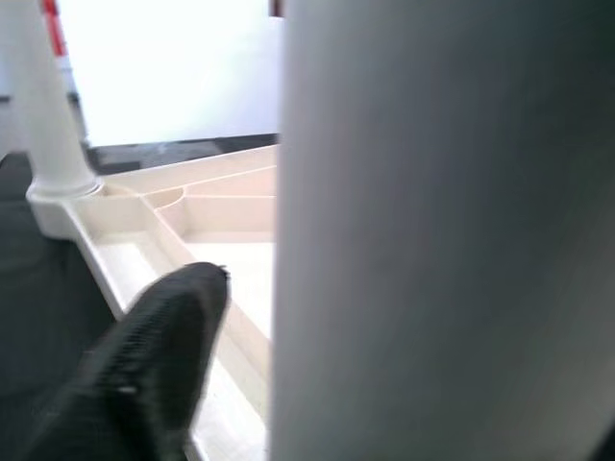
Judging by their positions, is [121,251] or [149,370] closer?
[149,370]

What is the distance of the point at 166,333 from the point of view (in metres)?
0.069

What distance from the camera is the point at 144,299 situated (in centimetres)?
8.0

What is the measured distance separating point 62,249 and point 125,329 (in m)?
0.345

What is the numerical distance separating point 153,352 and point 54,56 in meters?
0.331

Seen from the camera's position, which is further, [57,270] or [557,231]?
[57,270]

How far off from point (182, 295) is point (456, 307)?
5.3 centimetres

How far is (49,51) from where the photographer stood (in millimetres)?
295

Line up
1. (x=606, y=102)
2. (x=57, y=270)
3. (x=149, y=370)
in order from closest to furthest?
(x=606, y=102) → (x=149, y=370) → (x=57, y=270)

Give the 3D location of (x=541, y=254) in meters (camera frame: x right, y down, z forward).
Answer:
(0.024, 0.003, 0.040)

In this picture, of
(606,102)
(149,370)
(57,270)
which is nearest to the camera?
(606,102)

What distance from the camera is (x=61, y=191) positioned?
0.336m

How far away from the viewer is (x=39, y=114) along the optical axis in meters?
0.307

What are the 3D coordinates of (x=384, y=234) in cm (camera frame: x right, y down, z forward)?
(0.9, 0.1, 4.6)

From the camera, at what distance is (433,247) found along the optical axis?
0.043 meters

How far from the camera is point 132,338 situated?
65mm

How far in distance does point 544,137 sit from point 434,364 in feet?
0.095

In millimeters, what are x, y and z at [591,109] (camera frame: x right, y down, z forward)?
(26, -11, 35)

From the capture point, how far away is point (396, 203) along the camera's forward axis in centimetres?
4.4

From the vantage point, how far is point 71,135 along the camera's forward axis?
0.325m

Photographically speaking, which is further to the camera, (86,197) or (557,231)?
(86,197)
